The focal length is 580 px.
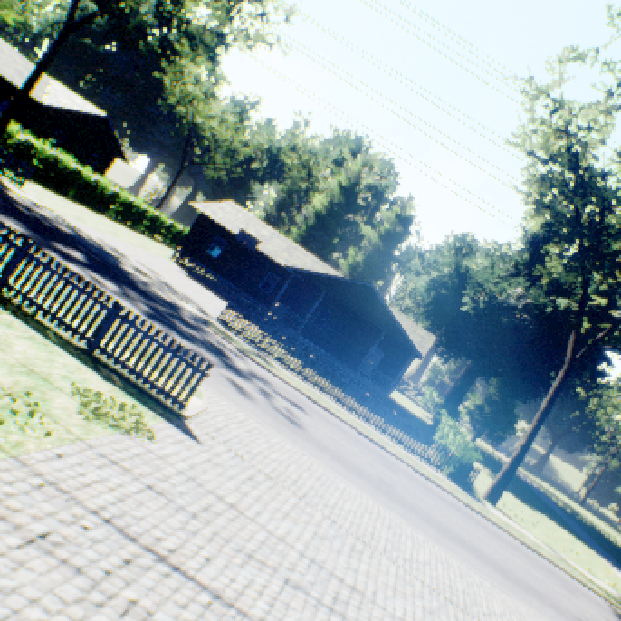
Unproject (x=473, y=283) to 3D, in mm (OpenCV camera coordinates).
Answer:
(14501, -2277, 49199)

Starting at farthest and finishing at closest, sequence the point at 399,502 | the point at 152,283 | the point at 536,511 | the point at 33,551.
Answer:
the point at 536,511
the point at 152,283
the point at 399,502
the point at 33,551

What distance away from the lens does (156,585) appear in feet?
22.7

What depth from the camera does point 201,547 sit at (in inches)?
327

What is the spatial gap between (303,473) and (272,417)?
4.00m

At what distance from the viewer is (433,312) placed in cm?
5626

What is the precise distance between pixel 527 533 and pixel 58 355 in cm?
2227

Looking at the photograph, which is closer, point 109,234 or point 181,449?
point 181,449

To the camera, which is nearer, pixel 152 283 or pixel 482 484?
pixel 152 283

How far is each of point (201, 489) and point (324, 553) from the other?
2511 mm

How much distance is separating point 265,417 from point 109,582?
429 inches

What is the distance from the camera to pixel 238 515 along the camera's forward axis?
9966mm

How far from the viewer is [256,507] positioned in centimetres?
1069

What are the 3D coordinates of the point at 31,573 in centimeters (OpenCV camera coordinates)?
(-264, 258, 608)

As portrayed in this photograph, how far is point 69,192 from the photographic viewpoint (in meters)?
45.6

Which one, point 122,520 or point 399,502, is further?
point 399,502

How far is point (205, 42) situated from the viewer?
34016 mm

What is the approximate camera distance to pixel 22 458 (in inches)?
315

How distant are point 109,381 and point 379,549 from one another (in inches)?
262

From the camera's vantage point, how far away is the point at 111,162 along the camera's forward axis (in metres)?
56.7

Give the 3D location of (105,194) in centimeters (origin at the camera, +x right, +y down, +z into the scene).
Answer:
(-1548, -892, 4955)

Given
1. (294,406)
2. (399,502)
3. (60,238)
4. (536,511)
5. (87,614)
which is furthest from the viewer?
(536,511)

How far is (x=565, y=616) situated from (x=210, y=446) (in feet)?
39.1
